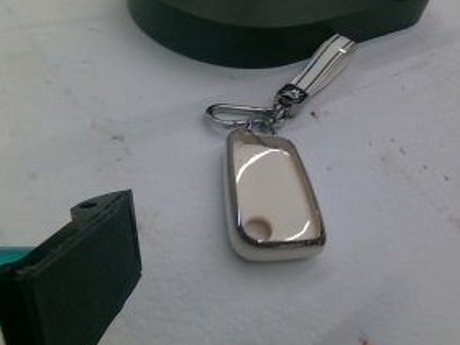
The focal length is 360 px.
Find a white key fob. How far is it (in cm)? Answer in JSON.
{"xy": [273, 214], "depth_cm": 15.6}
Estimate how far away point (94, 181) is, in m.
0.163
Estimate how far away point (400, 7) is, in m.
0.294
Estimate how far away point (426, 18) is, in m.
0.364
